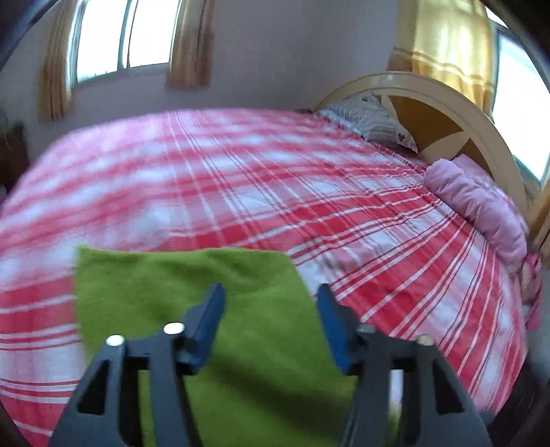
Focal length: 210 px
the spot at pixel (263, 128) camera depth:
73.1 cm
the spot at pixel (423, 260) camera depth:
30.5 cm
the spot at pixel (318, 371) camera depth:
12.6 cm
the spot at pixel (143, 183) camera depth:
34.9 cm
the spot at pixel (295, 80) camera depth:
170.5 cm
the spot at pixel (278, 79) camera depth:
164.1 cm
